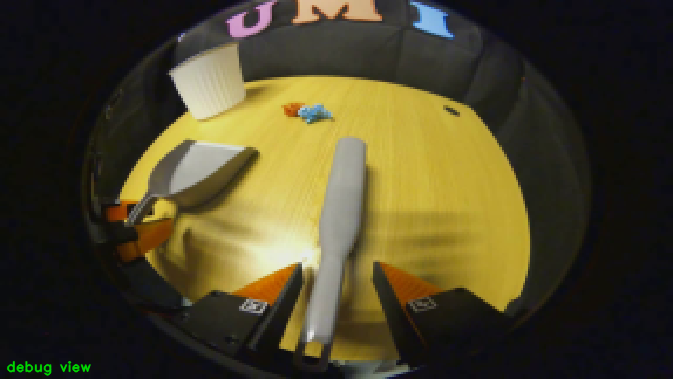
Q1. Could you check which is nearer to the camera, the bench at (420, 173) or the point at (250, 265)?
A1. The point at (250, 265).

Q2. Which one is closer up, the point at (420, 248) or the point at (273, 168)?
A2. The point at (420, 248).

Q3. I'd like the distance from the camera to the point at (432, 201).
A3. 0.208 m.

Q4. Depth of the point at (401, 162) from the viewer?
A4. 0.243 m.

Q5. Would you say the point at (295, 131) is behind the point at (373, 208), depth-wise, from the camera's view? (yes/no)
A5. Yes.

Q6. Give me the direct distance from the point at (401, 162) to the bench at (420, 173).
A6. 0.036 m.

